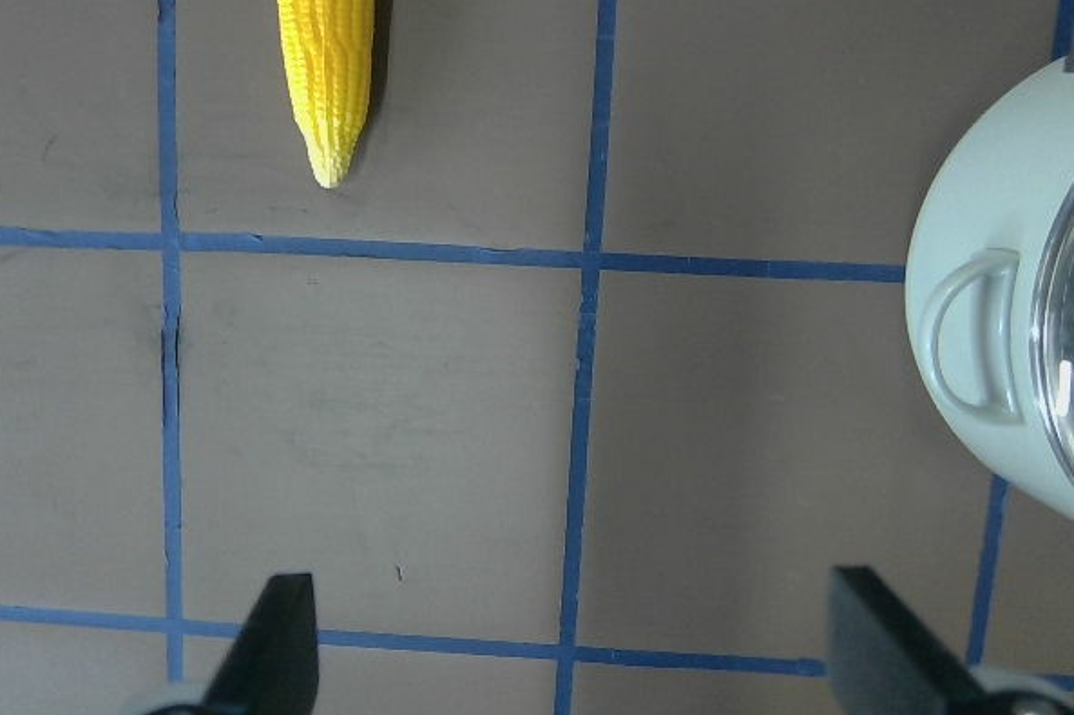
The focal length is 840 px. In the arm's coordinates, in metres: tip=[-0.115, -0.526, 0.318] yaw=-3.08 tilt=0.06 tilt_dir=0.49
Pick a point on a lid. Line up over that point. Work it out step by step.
Lid: pixel (1044, 353)
Where the gripper would land: (552, 317)
Error right in the image ≈ 0.195 m
Error up in the image ≈ 0.008 m (measured in the arm's xy plane; from this camera angle, the point appears below the landing spot)
Image right, in the arm's axes = (cos(yaw), sin(yaw)) = (cos(-3.08), sin(-3.08)) = (-0.998, -0.062)
Image up, in the arm's axes = (-sin(yaw), cos(yaw)) = (0.062, -0.998)
Move = error right × image right + error up × image up = 0.195 × (-0.998, -0.062) + 0.008 × (0.062, -0.998) = (-0.194, -0.020) m
Target = tip + move = (-0.115, -0.526) + (-0.194, -0.020) = (-0.309, -0.546) m
Length of the move = √((-0.194)² + (-0.020)²) = 0.195 m
Already lined up (within 0.02 m)? 0.195 ≥ 0.02, so no
